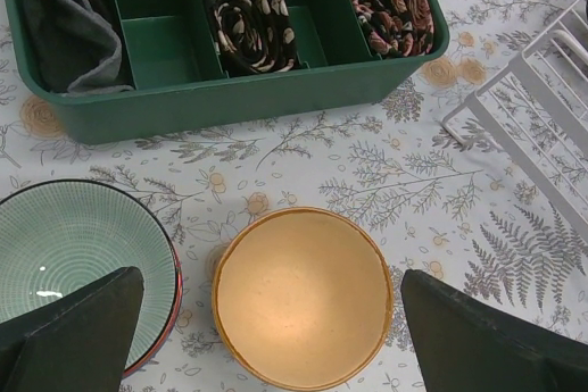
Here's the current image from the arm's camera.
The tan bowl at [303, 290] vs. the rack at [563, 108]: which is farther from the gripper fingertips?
The rack.
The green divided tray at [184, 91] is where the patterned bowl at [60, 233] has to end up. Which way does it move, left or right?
Right.
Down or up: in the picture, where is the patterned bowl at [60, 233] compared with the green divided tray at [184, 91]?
Down.
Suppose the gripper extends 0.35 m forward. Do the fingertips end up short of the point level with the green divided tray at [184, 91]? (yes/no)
No.
